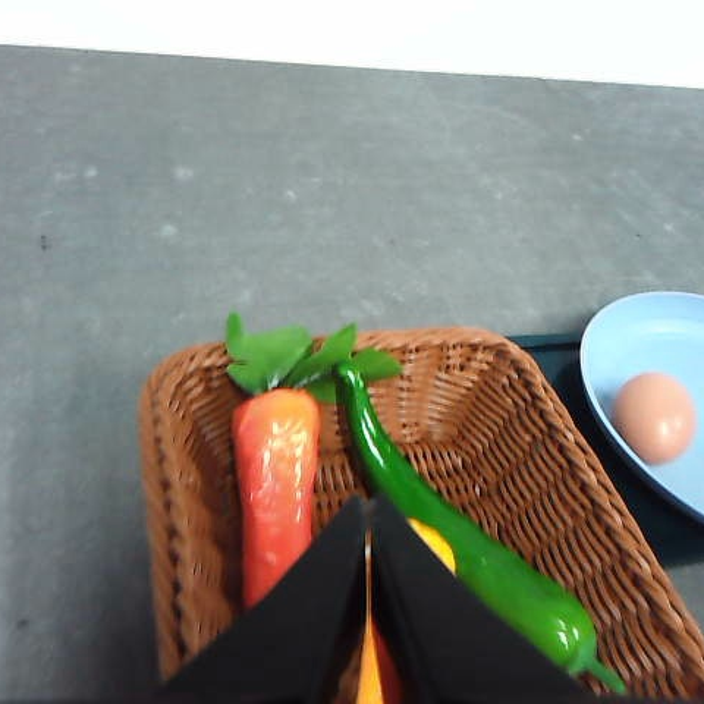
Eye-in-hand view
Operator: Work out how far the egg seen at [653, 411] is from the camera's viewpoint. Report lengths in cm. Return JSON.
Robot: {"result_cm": 37.9}
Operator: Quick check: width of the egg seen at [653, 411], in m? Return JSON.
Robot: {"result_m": 0.047}
